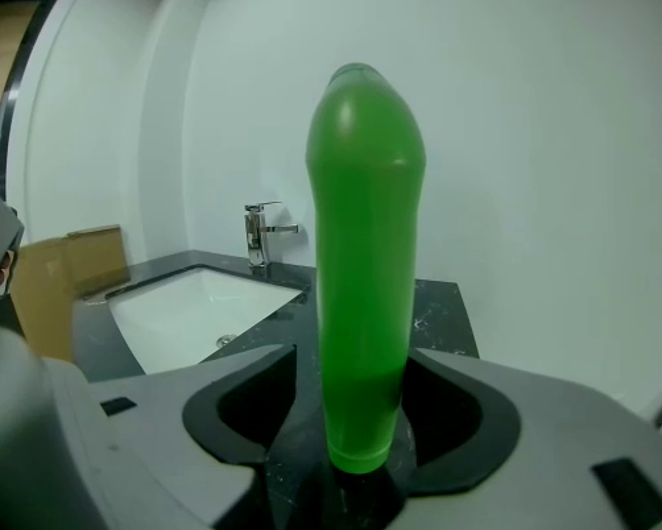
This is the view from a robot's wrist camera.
[request] Which lies at the greater depth: the spot at pixel (302, 427) or the spot at pixel (516, 144)?
[reply] spot at pixel (516, 144)
[request] Along the viewing direction, how far away is the spot at pixel (449, 223), in centimeters?
[reply] 35.0
[request] Would you say the spot at pixel (433, 77) is behind the spot at pixel (398, 423), depth-wise, from the camera's view?
[reply] yes
[request] Please determine how far apart the spot at pixel (302, 427) and the spot at pixel (433, 77) are. I need it in centimeters.
[reply] 57.3
[request] Report the point-to-point distance between the spot at pixel (265, 290) and the spot at pixel (398, 423). I need it in centimeters.
[reply] 37.1
[request] Which is nearer to us in this shot, the spot at pixel (265, 290) or the spot at pixel (417, 332)?
[reply] spot at pixel (417, 332)
[request] How far from the spot at pixel (417, 332) is the spot at pixel (449, 223), in centimeters?
[reply] 24.4
